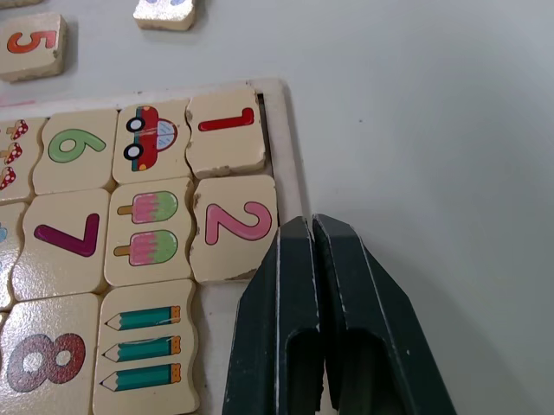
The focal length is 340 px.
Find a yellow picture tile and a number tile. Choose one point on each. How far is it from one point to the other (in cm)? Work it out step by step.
Yellow picture tile: at (147, 336), depth ≈ 9.4 cm
Number tile: at (33, 39), depth ≈ 14.6 cm
Difference in the image plane ≈ 13.1 cm
Depth difference = 14.6 − 9.4 = 5.2 cm
Distance = √(difference in the image plane² + depth difference²) = √(13.1² + 5.2²) = 14.1 cm
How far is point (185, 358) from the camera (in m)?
0.092
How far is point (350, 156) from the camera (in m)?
0.121
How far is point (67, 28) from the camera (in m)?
0.154
